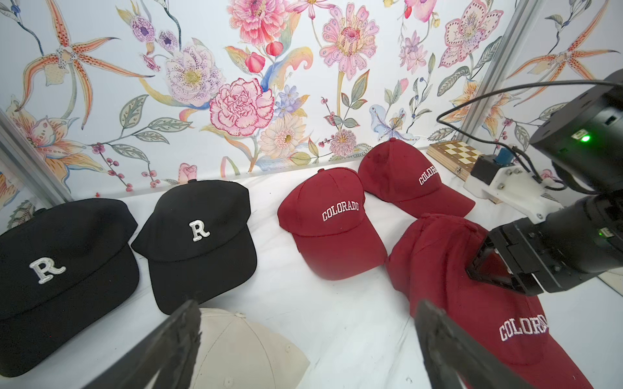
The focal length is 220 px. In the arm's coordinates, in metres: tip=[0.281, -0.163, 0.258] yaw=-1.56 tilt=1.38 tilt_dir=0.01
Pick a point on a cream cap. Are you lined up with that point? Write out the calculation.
Cream cap: at (242, 343)
Spot straight below the gripper: below the picture
Error right in the picture ≈ -0.063 m
Error up in the picture ≈ 0.043 m
Picture right, in the arm's axes = (cos(yaw), sin(yaw)) = (cos(-1.56), sin(-1.56)) = (0.011, -1.000)
Picture up, in the arm's axes = (-sin(yaw), cos(yaw)) = (1.000, 0.011)
Move = error right × picture right + error up × picture up = -0.063 × (0.011, -1.000) + 0.043 × (1.000, 0.011) = (0.042, 0.063) m
Goal = tip + move = (0.281, -0.163) + (0.042, 0.063) = (0.323, -0.100) m
Distance to move = √(0.042² + 0.063²) = 0.076 m
Lined up (within 0.02 m)? 0.076 ≥ 0.02, so no
